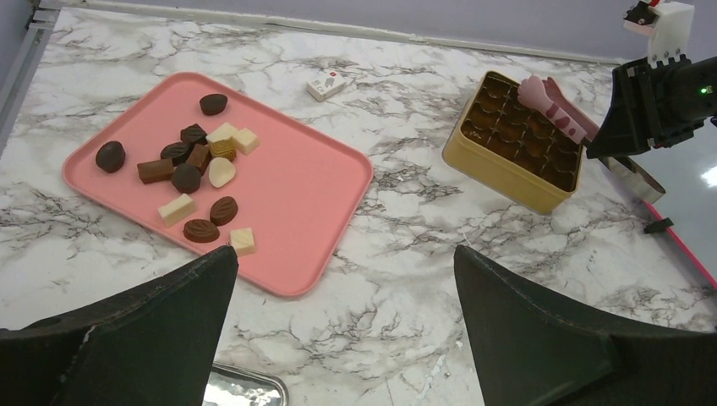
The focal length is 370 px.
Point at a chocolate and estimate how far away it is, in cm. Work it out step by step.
Location: (111, 156)
Edge pixels: (100, 168), (122, 145)
Apparent span = √((122 - 100)² + (168 - 145)²) = 32 px
Actual span ≈ 3.3 cm
Distance = focal length · actual span / apparent span = 370 · 3.3 / 32 = 38.2 cm
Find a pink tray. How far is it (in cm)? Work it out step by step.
Location: (297, 188)
Edge pixels: (115, 120), (341, 235)
Apparent span = √((341 - 115)² + (235 - 120)²) = 254 px
Actual span ≈ 30.7 cm
Distance = focal length · actual span / apparent span = 370 · 30.7 / 254 = 44.7 cm
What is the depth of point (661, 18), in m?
0.368
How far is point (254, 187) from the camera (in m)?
0.443
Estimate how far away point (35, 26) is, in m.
0.513
